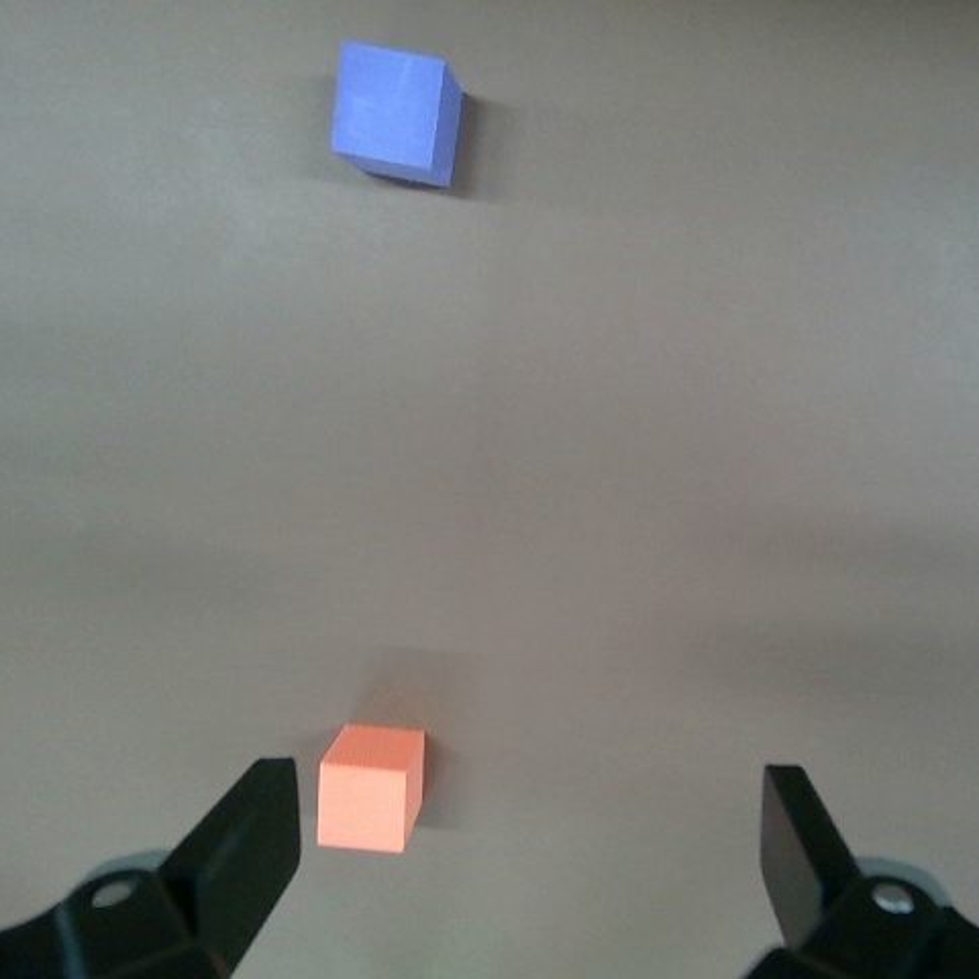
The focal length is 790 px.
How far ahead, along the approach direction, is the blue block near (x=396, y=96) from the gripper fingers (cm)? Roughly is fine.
32 cm
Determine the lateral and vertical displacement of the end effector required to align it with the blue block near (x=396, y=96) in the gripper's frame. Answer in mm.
left 98 mm, up 252 mm
